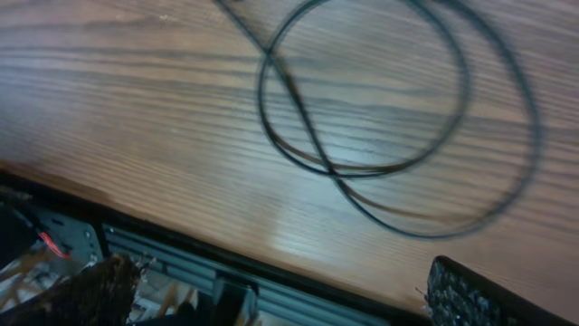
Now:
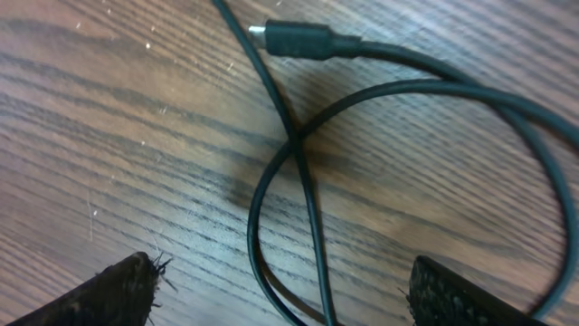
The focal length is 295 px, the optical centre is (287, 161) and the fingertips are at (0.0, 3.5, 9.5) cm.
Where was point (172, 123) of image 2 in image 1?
[195, 63]
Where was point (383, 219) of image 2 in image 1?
[340, 91]
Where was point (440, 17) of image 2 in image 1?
out of view
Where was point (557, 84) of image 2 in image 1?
out of view
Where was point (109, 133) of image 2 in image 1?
[162, 80]
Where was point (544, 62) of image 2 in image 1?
out of view
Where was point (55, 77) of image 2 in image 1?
[121, 54]
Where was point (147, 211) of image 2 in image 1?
[201, 122]
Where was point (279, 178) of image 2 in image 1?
[267, 81]
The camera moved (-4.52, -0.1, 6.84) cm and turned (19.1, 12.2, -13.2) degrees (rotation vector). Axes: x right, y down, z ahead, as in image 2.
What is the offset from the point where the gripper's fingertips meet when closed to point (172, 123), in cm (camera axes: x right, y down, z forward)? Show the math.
In image 1: (195, 63)
Lens distortion: small
Corrected for the turn = (195, 63) rotated by (-19.1, -12.2, 13.2) degrees = (144, 135)
Parallax in x = 144 − 172 = -28 px
Pixels from centre = 144 − 287 = -143 px
Depth = (focal length × move right − pixels from centre × move ahead) / parallax = (295 × (-4.52) − (-143) × 6.84) / (-28) = (-1333.4 − (-978.12)) / (-28) = -355.28 / (-28) = 12.7 cm
Right of the camera = (x − centre x) × depth / focal length = (172 − 287) × 12.7 / 295 = -5.0 cm
Down from the camera = (y − centre y) × depth / focal length = (123 − 161) × 12.7 / 295 = -1.6 cm
From the fingertips = (right, down, depth) − fingertips = (-5.0, -1.6, 12.7) − (0.0, 3.5, 9.5) = (-5.0, -5.1, 3.2) cm
Between the fingers? no
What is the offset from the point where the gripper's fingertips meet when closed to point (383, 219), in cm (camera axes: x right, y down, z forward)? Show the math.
In image 1: (340, 91)
Lens distortion: small
Corrected for the turn = (340, 91) rotated by (-19.1, -12.2, 13.2) degrees = (279, 197)
Parallax in x = 279 − 383 = -104 px
Pixels from centre = 279 − 287 = -8 px
Depth = (focal length × move right − pixels from centre × move ahead) / parallax = (295 × (-4.52) − (-8) × 6.84) / (-104) = (-1333.4 − (-54.72)) / (-104) = -1278.68 / (-104) = 12.3 cm
Right of the camera = (x − centre x) × depth / focal length = (383 − 287) × 12.3 / 295 = 4.0 cm
Down from the camera = (y − centre y) × depth / focal length = (219 − 161) × 12.3 / 295 = 2.4 cm
From the fingertips = (right, down, depth) − fingertips = (4.0, 2.4, 12.3) − (0.0, 3.5, 9.5) = (4.0, -1.1, 2.8) cm
Between the fingers? no
